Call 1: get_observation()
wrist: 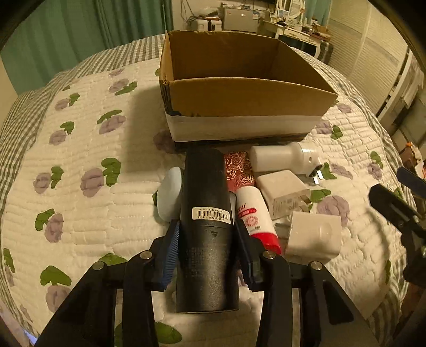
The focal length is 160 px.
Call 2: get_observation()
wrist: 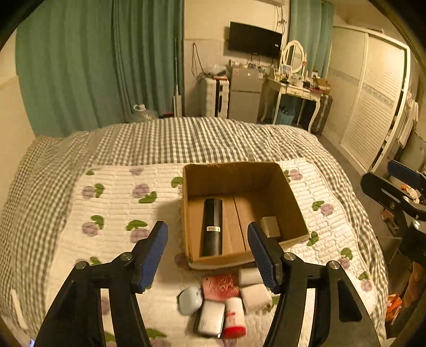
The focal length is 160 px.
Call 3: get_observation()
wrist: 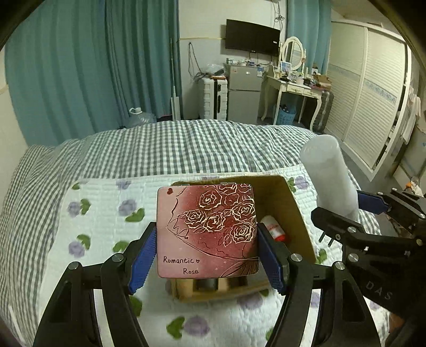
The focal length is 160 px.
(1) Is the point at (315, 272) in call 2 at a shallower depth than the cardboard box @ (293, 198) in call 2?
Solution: yes
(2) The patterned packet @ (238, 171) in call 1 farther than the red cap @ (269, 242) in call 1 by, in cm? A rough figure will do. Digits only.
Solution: 8
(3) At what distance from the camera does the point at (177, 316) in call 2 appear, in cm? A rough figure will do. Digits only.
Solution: 22
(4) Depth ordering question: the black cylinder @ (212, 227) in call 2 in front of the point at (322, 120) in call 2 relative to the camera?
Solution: yes
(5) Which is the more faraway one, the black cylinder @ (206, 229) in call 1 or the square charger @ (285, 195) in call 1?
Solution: square charger
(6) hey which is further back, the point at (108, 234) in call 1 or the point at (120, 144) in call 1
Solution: point at (120, 144) in call 1
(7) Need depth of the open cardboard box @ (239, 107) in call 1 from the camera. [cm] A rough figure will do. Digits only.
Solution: 15
